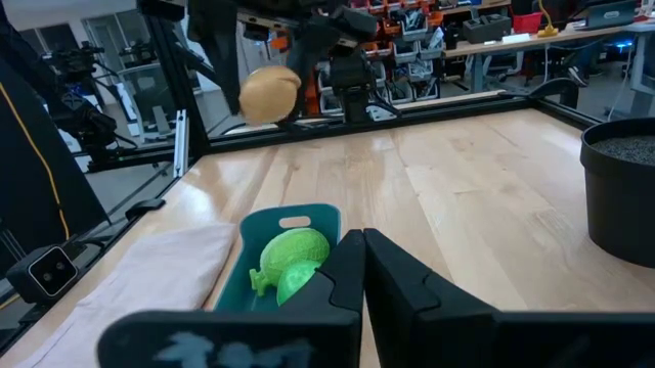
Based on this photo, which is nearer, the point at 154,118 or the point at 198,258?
the point at 198,258

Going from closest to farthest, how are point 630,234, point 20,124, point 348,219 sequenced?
point 630,234 → point 348,219 → point 20,124

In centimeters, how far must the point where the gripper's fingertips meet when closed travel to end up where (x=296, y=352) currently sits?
7.5

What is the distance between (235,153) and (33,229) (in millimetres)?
2098

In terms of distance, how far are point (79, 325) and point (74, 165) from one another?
101.34 inches

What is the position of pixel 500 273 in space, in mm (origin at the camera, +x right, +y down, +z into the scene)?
(155, 79, 298)

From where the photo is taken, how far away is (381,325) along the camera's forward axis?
0.08 m

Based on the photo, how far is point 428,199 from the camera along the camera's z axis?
433 mm

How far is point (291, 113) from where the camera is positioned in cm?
25.6

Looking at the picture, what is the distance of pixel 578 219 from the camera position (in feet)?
1.14

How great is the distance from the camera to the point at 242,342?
1.40 inches

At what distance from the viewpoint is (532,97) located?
0.68 m

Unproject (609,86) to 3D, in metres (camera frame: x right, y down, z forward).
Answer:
(2.711, -0.970, 3.182)

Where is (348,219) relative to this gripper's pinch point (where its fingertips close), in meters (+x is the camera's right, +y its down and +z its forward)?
(0.014, 0.023, 0.314)

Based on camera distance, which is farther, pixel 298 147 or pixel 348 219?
pixel 298 147

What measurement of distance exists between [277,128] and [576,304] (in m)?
0.63

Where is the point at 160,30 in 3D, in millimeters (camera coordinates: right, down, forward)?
(-327, -302, 636)

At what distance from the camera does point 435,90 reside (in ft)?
7.41

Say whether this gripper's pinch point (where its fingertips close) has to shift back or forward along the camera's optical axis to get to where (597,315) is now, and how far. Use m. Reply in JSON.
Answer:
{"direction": "back", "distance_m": 0.075}

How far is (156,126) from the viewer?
317.7cm

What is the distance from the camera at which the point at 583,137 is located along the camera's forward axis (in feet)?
0.97

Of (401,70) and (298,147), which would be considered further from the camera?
(401,70)

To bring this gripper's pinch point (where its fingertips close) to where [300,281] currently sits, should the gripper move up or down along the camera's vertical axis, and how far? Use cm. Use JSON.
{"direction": "down", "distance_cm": 5.8}

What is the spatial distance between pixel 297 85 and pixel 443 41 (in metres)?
2.24

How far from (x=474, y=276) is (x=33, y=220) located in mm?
2621

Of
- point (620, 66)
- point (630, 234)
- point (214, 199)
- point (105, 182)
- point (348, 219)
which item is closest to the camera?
point (630, 234)

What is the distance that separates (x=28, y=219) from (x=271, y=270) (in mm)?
2474
